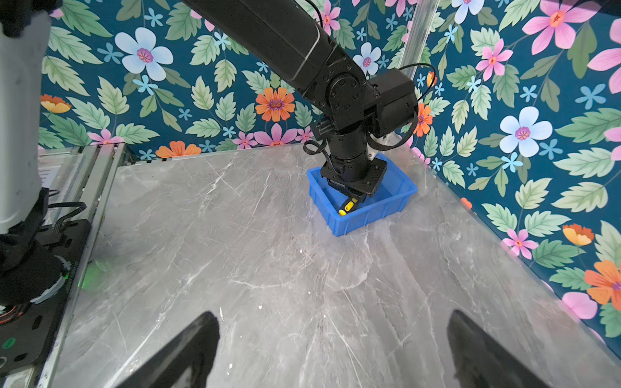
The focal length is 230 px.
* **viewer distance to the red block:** Not in this picture
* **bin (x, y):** (363,216)
